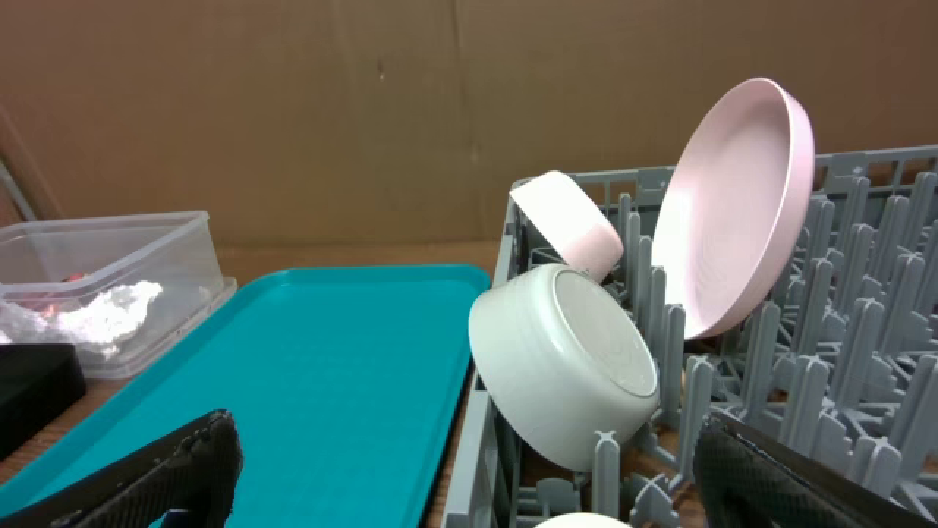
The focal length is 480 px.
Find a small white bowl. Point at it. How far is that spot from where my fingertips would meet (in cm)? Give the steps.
Where the fingertips would meet: at (464, 436), depth ≈ 9.5 cm
Small white bowl: at (564, 364), depth ≈ 22.2 cm
Forward = object depth − fingertip depth = 22.2 − 9.5 = 12.7 cm
Right of the fingertips ≈ 4.7 cm
Down from the fingertips ≈ 1.3 cm
Total distance = √(forward² + right² + down²) = √(12.7² + 4.7² + 1.3²) = 13.6 cm
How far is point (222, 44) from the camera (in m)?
0.61
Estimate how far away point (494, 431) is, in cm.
22.4
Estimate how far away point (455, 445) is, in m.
0.33
